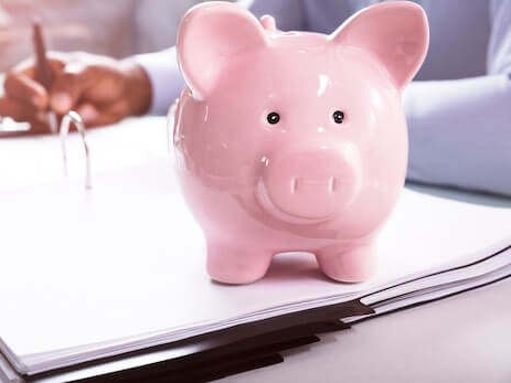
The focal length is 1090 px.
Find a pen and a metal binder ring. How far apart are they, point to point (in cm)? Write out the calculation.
Pen: at (43, 68), depth ≈ 90.9 cm
Metal binder ring: at (63, 140), depth ≈ 72.6 cm
Offset in the image plane ≈ 6.9 cm
Depth offset = 90.9 - 72.6 = 18.3 cm
Straight-line distance = sqrt(offset in the image plane^2 + depth offset^2) = sqrt(6.9^2 + 18.3^2) = 19.6 cm
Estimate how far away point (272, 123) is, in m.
0.547
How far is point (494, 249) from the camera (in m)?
0.586
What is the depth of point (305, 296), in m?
0.554
